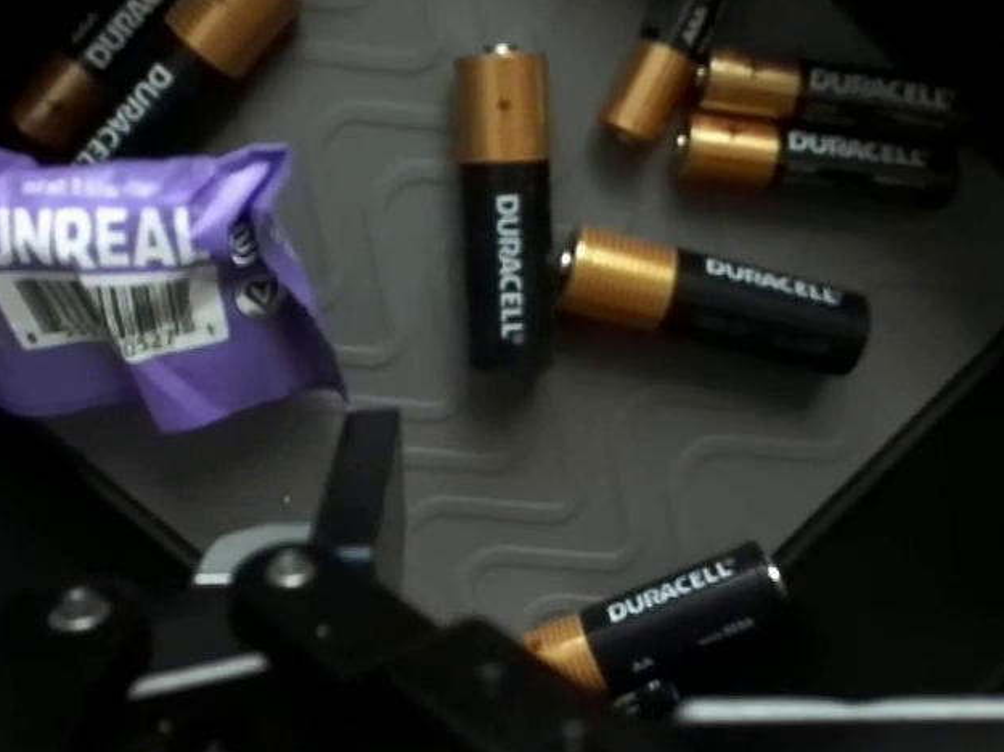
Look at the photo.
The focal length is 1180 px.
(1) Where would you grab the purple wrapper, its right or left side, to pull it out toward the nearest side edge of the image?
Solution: left
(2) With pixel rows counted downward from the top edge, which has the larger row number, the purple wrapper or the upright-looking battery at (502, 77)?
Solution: the purple wrapper
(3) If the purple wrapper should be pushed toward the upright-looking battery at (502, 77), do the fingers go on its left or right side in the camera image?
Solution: left
